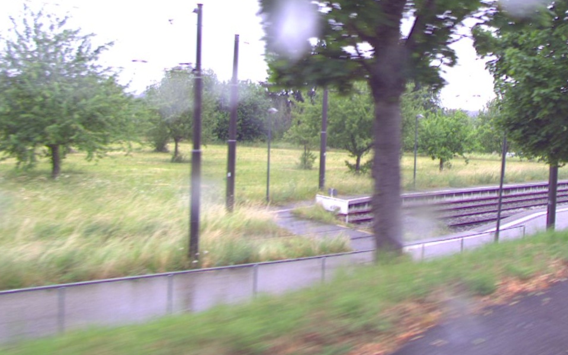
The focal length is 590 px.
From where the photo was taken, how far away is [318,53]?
7150mm

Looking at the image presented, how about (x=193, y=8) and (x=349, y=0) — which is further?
(x=193, y=8)

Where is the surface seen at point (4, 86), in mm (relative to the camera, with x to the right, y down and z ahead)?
(-11557, -3699, 25780)

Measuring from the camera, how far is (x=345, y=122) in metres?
39.6

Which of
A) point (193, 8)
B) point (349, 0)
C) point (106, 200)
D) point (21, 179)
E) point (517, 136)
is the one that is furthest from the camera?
point (21, 179)

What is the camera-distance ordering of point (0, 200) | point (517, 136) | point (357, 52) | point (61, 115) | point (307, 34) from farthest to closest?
1. point (61, 115)
2. point (0, 200)
3. point (517, 136)
4. point (357, 52)
5. point (307, 34)

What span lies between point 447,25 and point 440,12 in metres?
0.45

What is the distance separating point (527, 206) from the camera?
110ft

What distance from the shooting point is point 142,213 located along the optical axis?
70.9 ft

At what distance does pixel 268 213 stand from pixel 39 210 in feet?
26.1

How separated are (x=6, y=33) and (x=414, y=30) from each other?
26120mm

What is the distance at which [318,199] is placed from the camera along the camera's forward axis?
27.2 m

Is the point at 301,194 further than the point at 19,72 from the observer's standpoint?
Yes

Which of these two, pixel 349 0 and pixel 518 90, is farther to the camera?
pixel 518 90

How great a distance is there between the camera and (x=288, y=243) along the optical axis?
19.1 meters

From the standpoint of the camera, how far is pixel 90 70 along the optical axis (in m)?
27.1

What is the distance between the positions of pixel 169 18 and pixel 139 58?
300cm

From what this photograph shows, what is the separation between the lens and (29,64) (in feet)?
84.0

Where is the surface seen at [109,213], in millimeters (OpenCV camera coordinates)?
(-5955, 1163, 21338)

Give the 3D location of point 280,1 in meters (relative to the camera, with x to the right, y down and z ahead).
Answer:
(-0.03, -1.83, 6.29)

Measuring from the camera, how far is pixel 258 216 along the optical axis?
22.9 meters

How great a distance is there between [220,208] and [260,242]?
623cm

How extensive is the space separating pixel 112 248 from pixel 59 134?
12467mm
